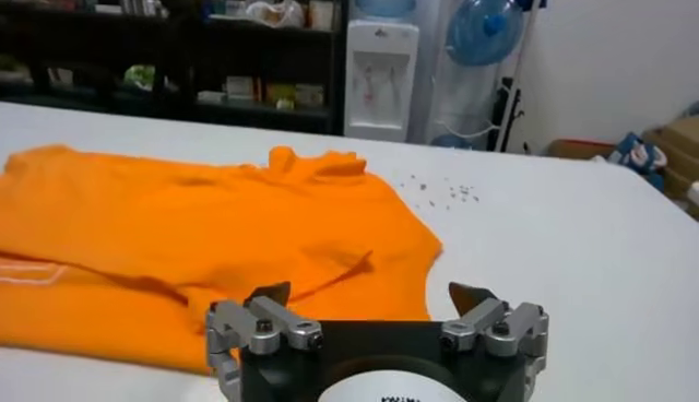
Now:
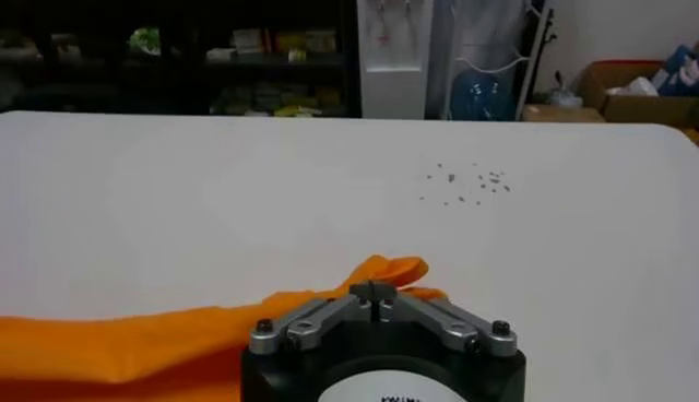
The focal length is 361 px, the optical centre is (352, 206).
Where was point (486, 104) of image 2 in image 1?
hidden
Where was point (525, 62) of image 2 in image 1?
[497, 131]
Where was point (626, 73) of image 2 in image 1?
[585, 151]
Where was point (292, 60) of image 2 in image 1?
[280, 108]
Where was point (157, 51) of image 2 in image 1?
[149, 87]
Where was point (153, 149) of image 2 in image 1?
[129, 141]
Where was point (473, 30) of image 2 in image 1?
[450, 100]
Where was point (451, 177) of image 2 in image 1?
[423, 186]
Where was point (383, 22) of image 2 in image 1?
[369, 82]
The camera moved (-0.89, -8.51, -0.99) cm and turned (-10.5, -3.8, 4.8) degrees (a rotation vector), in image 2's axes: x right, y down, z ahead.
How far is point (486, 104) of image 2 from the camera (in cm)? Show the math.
Match in image 1: hidden, so can't triangulate
Estimated depth ≈ 158.7 cm
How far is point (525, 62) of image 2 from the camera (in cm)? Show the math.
Match in image 1: (497, 131)
Lens distortion: small
Corrected for the turn = (497, 131) rotated by (10.5, 3.8, -4.8) degrees = (525, 41)
Disparity in y = 41 − 62 = -21 px
Pixels from centre = 41 − 206 = -165 px
Depth = (focal length × move down − pixels from centre × move ahead) ÷ disparity = (361 × (-8.51) − (-165) × (-0.99)) ÷ (-21) = (-3072.11 − 163.35) ÷ (-21) = -3235.46 ÷ (-21) = 154.1 cm
